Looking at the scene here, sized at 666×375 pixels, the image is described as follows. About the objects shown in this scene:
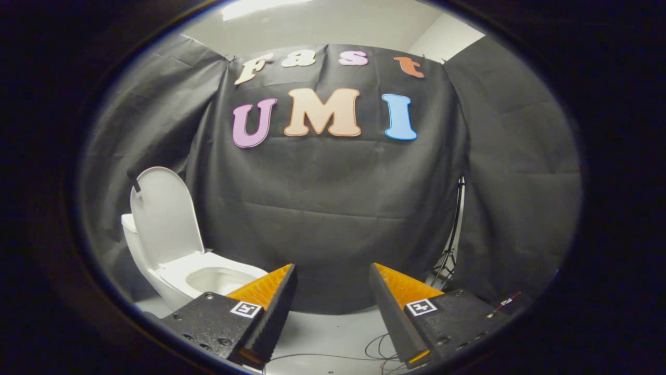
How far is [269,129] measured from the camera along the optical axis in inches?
29.63

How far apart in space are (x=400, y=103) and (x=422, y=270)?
3.693 feet

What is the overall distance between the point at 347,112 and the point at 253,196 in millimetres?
668

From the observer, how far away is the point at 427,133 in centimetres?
73.6

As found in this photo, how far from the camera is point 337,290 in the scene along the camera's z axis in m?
0.755

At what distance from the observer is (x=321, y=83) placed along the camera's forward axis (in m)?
0.729

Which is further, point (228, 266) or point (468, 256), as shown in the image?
point (468, 256)

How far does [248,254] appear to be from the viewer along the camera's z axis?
30.49 inches

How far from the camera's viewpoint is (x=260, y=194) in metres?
0.758

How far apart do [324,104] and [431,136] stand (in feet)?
1.890

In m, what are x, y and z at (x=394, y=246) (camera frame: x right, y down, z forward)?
(0.280, 0.316, 0.758)

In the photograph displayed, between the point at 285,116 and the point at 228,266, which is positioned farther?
the point at 285,116

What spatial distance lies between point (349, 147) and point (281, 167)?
1.094 ft

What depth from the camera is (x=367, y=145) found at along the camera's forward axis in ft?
2.456

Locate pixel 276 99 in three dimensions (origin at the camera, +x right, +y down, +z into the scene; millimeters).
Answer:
(-338, -573, 740)

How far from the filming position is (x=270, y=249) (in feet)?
2.492

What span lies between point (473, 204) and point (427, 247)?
15.44 inches

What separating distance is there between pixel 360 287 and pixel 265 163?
34.97 inches

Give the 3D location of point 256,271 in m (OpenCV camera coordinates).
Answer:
(-0.329, 0.372, 0.547)

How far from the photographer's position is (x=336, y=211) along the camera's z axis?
0.747m
